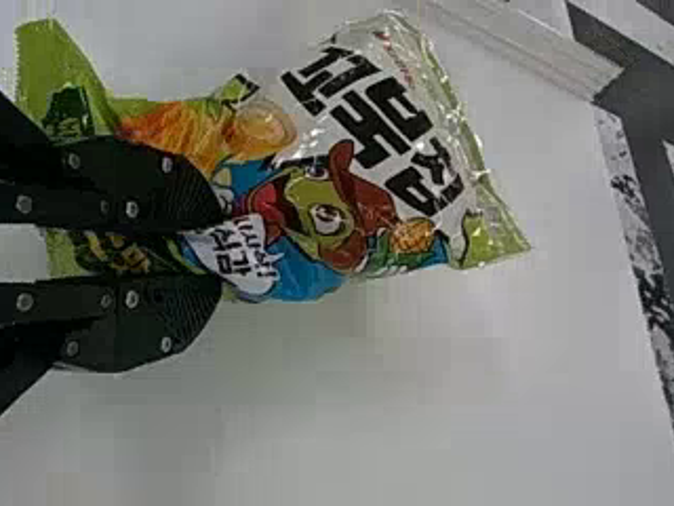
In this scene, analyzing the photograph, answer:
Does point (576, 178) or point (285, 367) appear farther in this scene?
point (576, 178)

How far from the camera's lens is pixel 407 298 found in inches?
11.52

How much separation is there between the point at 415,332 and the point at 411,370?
2.5 cm

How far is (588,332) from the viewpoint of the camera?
345 millimetres

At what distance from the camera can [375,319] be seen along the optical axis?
0.278 metres

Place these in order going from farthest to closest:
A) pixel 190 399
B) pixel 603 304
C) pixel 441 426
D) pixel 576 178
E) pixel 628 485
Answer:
pixel 576 178 → pixel 603 304 → pixel 628 485 → pixel 441 426 → pixel 190 399

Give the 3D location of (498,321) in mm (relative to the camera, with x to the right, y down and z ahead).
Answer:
(113, 48, 314)

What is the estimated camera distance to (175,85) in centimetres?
29.0

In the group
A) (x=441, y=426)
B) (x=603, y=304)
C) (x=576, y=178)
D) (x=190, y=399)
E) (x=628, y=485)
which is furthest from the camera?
(x=576, y=178)

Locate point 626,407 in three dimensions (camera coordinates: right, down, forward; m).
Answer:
(0.216, 0.116, 0.327)

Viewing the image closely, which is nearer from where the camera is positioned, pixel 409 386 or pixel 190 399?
pixel 190 399

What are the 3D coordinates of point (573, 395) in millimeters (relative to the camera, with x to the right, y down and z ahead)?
(167, 101, 312)

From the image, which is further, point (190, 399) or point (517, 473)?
point (517, 473)

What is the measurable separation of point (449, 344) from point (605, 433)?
13.7 cm

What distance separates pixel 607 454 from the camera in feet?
0.992

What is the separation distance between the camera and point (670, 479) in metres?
0.315

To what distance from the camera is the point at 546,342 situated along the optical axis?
0.323 meters

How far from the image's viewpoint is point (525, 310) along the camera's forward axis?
329mm

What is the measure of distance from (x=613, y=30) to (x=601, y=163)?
286.2 cm

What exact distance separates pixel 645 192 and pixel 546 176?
198.1cm

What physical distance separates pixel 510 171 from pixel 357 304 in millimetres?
206

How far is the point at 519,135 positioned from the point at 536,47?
0.392ft

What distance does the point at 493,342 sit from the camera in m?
0.305
